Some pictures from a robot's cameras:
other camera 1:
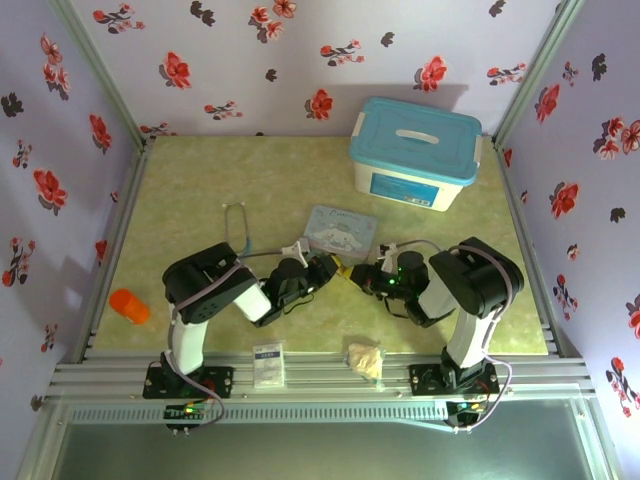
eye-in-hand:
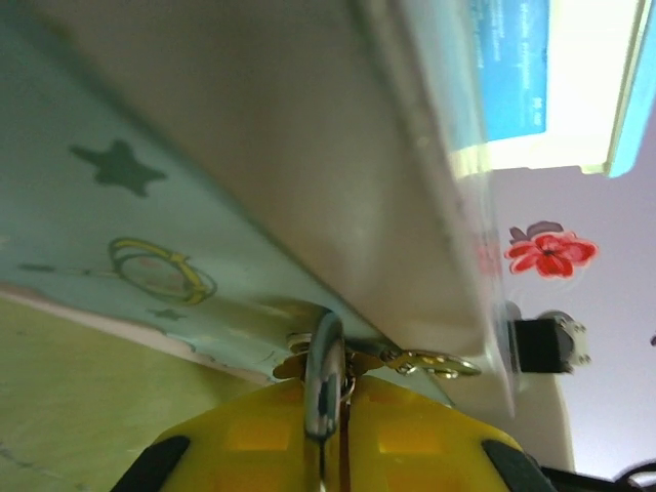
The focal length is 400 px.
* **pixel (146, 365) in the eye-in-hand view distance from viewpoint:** 9 centimeters
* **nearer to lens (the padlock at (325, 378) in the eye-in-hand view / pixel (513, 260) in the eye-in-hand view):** the padlock at (325, 378) in the eye-in-hand view
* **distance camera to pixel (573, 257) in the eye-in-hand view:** 58 centimeters
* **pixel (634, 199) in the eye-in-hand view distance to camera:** 57 centimeters
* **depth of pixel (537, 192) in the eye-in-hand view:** 62 centimeters
